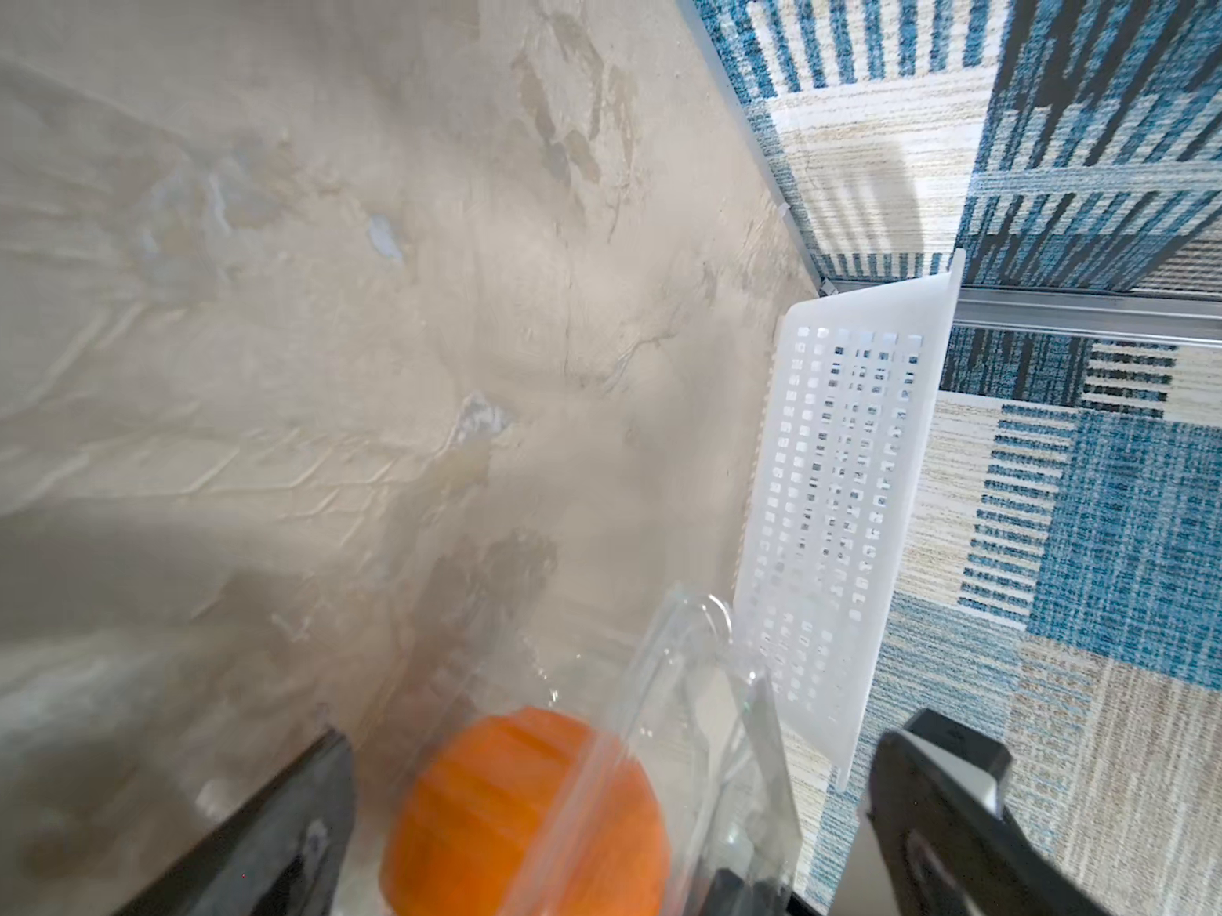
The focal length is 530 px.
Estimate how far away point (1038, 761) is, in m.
0.528
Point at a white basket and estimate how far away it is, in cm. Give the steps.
Pixel: (862, 344)
Edges: (782, 721), (874, 287)
Span in the image = √((874 - 782)² + (721 - 287)²) = 444 px
Actual span ≈ 29.3 cm
Depth = focal length × actual span / span in the image = 530 × 29.3 / 444 = 35.0 cm
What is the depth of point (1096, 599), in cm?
50.8
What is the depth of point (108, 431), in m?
0.073
